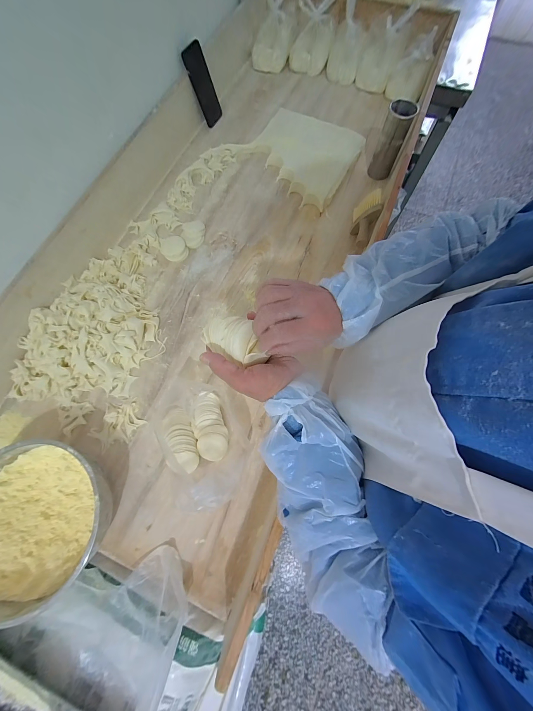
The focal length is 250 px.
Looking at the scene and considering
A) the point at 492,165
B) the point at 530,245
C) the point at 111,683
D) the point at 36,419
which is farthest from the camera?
the point at 492,165

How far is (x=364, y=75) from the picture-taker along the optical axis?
81.2cm

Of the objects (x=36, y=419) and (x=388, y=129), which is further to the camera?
(x=388, y=129)

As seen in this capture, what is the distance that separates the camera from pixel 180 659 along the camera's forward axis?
415 millimetres

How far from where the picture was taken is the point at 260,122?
2.657 ft

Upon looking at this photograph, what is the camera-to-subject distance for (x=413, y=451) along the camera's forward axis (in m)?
0.204

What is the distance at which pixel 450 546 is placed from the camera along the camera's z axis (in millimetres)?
162

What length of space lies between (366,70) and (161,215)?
2.665 ft

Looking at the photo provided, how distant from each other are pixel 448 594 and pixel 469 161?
251.5 centimetres

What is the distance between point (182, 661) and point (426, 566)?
505 millimetres

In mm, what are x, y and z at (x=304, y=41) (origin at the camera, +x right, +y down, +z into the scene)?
(124, -1020, 824)

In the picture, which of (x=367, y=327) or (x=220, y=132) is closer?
(x=367, y=327)

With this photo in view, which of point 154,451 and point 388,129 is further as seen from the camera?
point 388,129

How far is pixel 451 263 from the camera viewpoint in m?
0.301

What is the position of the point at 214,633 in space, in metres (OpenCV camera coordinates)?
(-0.090, 0.482, 0.439)

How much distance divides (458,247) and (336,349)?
18.0 centimetres

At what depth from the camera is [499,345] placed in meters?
0.159

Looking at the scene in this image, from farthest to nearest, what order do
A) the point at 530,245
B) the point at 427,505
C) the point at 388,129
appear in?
the point at 388,129 > the point at 530,245 > the point at 427,505

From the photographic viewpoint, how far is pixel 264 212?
0.688 m

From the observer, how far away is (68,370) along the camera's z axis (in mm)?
536

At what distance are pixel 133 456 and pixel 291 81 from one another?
1.232 m

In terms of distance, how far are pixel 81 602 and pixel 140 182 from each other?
0.922 metres

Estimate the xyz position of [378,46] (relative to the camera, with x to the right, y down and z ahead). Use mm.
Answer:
(343, -947, 777)
